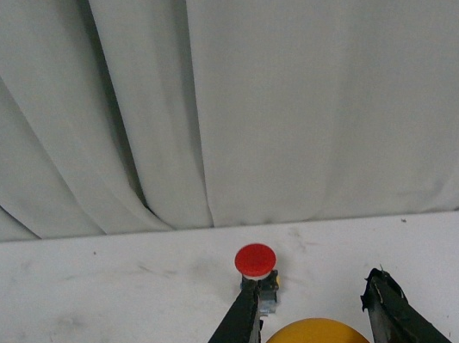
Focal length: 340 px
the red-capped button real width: 3.5 centimetres
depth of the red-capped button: 31.6 centimetres
